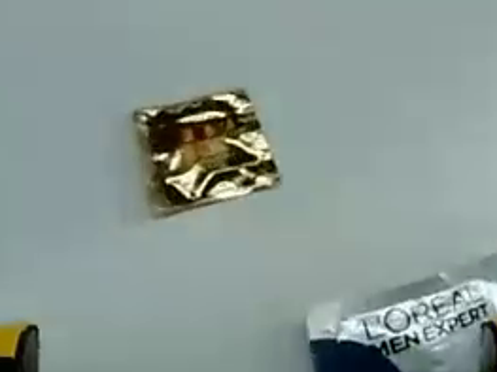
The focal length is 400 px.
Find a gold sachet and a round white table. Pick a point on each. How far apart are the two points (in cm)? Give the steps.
Gold sachet: at (205, 148), depth: about 19.8 cm
Round white table: at (23, 16), depth: about 24.9 cm
Difference in the image plane: about 17.7 cm
Depth difference = 24.9 - 19.8 = 5.1 cm
Total distance = sqrt(difference in the image plane^2 + depth difference^2) = sqrt(17.7^2 + 5.1^2) = 18.4 cm
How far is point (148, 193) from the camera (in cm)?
18.2
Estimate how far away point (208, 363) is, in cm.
14.2
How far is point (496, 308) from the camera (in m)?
0.157
